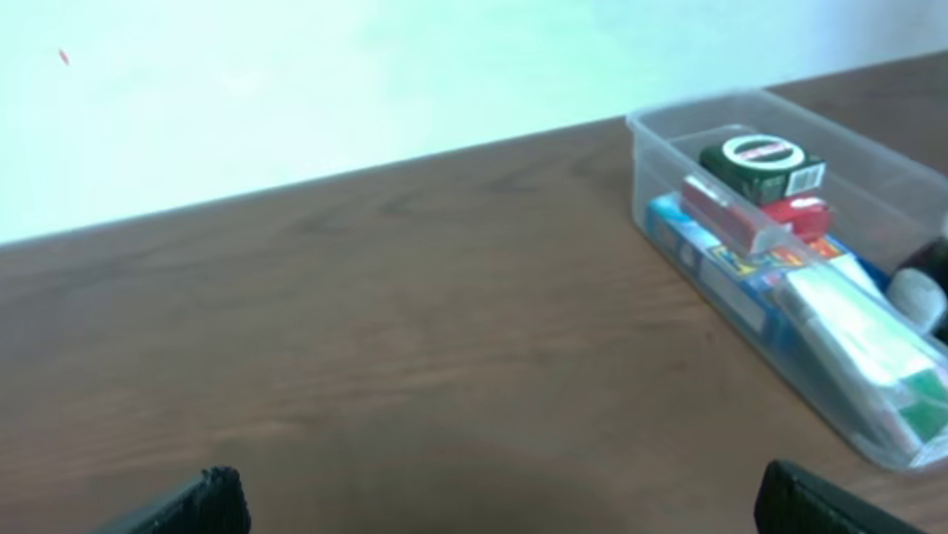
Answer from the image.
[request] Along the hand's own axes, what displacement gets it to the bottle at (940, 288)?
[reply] 10.4 inches to the right, 2.3 inches down, 8.4 inches forward.
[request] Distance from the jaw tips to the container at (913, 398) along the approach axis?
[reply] Approximately 6.4 inches.
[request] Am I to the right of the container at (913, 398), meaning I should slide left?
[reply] nope
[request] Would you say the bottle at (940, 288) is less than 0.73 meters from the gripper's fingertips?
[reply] yep
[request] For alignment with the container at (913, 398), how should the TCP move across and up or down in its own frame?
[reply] 8.9 inches to the right, 3.9 inches down.
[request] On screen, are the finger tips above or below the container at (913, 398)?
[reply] Below.
